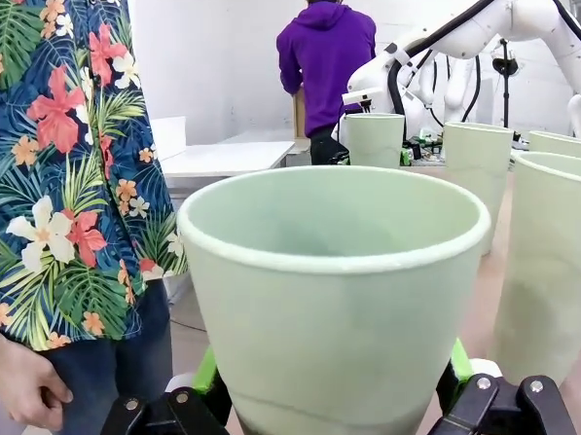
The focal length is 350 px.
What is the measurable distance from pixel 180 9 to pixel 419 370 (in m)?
2.455

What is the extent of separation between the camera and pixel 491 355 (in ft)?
0.696

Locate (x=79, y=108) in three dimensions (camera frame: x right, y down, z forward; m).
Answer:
(-0.209, -0.108, 0.294)

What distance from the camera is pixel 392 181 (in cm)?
11.3

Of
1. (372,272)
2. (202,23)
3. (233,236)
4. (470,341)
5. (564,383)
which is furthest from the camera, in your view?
(202,23)

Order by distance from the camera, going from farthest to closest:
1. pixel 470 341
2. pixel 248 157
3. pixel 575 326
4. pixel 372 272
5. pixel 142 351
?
pixel 248 157, pixel 142 351, pixel 470 341, pixel 575 326, pixel 372 272

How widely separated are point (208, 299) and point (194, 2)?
267.2 centimetres

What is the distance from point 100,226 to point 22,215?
0.089m

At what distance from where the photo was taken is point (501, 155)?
1.165 feet

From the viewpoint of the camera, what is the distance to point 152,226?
0.457 meters

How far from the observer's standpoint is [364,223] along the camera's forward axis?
0.397 ft

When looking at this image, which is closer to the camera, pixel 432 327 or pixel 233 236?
pixel 432 327

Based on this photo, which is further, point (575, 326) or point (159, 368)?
point (159, 368)

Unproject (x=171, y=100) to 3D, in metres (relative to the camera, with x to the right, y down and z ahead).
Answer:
(-0.722, -0.711, 1.985)

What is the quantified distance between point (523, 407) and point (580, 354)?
0.232 meters

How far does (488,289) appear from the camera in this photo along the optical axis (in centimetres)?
32.3

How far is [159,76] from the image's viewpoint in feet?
5.923

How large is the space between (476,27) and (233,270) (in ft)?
2.394

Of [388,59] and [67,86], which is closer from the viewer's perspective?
[67,86]

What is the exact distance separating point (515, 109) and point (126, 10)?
364.3 cm

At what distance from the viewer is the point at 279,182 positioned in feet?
0.395

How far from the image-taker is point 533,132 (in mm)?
357

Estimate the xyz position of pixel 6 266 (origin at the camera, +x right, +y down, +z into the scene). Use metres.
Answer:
(-0.295, 0.048, 0.278)
